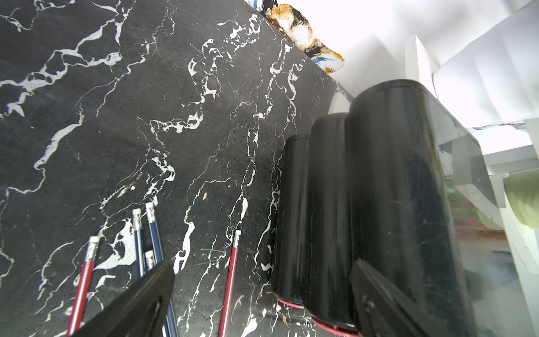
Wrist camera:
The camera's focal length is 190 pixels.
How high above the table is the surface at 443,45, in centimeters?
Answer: approximately 16.7 cm
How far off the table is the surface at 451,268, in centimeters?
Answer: approximately 18.3 cm
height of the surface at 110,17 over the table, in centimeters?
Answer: approximately 0.0 cm
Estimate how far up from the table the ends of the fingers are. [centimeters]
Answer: approximately 14.3 cm
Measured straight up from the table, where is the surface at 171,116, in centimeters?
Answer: approximately 0.0 cm
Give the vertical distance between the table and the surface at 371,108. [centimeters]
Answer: approximately 15.6 cm
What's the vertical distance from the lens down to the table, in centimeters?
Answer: approximately 23.4 cm
